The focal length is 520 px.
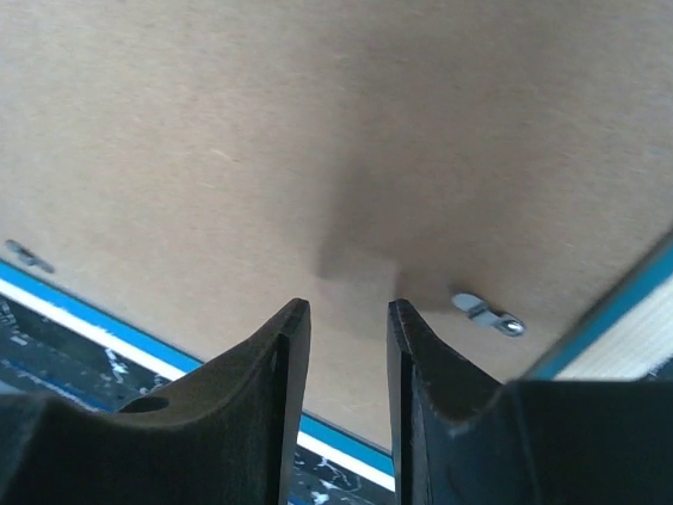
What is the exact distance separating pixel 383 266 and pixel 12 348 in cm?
34.1

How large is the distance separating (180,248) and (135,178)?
0.103 ft

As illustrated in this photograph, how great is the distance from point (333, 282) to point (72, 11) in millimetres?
109

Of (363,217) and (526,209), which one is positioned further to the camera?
(363,217)

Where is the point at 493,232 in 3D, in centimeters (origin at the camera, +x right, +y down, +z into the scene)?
(4.2, -0.5, 13.5)

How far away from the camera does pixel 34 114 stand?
0.18 m

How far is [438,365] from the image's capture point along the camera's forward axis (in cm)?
9.2

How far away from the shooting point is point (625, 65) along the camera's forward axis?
0.310ft

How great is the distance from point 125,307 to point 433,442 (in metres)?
0.22

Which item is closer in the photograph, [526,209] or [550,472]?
[550,472]

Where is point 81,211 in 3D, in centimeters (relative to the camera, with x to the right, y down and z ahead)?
(-10.1, -1.6, 21.2)

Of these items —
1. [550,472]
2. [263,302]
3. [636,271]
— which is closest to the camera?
[550,472]

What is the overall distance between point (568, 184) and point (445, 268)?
0.150ft

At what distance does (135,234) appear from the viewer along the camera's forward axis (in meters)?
0.21

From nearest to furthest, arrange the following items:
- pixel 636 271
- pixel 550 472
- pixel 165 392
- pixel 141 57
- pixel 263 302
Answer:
1. pixel 550 472
2. pixel 165 392
3. pixel 636 271
4. pixel 141 57
5. pixel 263 302

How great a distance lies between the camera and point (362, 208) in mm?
149

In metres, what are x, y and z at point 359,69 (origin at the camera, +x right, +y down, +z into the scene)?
(0.006, -0.042, 0.119)

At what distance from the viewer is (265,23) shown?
121mm

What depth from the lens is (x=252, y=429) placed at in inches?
3.52

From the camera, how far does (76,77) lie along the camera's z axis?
16.0cm

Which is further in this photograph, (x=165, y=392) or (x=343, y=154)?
(x=343, y=154)

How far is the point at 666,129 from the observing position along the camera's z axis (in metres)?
0.10

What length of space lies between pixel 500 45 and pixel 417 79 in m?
0.02
